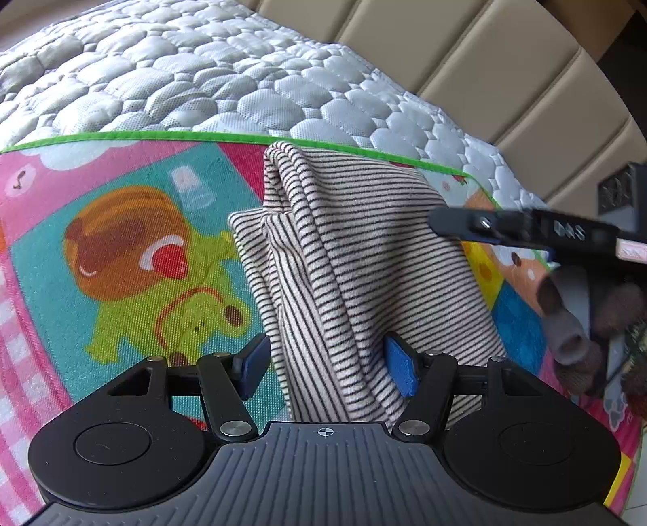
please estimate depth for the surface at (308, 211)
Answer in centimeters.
Approx. 13.6cm
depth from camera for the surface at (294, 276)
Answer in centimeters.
Approx. 14.1cm
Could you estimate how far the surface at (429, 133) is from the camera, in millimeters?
Approx. 436mm
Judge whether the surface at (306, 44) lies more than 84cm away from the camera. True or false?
False
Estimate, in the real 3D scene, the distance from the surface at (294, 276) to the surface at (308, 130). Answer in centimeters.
Approx. 22.5cm
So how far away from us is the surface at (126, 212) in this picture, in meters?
Approx. 0.175m
